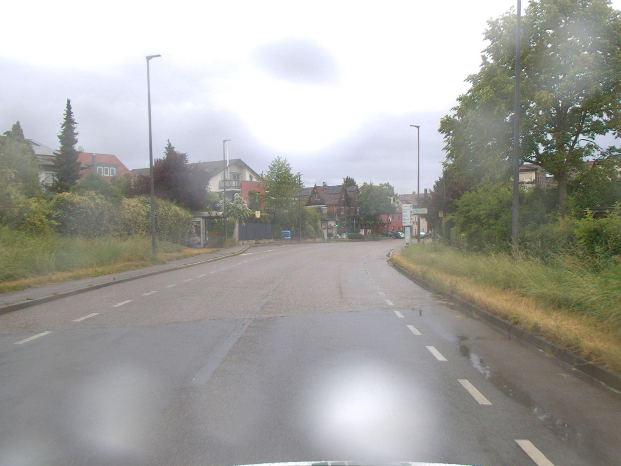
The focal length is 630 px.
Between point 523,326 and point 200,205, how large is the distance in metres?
39.3

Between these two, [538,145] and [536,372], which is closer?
[536,372]

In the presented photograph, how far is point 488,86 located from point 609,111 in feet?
24.6

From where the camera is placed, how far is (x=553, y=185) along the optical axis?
28.5m

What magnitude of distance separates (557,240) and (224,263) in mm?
13991

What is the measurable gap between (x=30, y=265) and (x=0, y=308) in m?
7.48

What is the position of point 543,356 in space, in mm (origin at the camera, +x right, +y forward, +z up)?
(3070, 8198, -1556)

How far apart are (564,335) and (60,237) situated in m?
20.2

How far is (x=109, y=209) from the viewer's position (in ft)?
99.1

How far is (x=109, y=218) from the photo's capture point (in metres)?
30.2

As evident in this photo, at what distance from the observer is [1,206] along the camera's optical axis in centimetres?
2432

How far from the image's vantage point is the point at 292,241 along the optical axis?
78872mm

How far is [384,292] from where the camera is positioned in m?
16.3

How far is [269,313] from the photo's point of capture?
12.0m

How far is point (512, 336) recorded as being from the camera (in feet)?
31.6

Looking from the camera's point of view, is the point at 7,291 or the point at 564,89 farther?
the point at 564,89

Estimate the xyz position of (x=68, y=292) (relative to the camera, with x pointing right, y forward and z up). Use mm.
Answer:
(-5363, 14049, -1250)

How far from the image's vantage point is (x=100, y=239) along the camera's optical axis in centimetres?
2973

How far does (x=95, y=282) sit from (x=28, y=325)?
637cm

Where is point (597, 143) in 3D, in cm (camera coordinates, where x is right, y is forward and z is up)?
(1203, 2589, 356)

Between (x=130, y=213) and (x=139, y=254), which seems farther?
(x=130, y=213)

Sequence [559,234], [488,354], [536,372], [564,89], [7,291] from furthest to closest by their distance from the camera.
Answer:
[564,89]
[559,234]
[7,291]
[488,354]
[536,372]

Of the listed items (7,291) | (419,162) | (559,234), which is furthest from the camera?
(419,162)
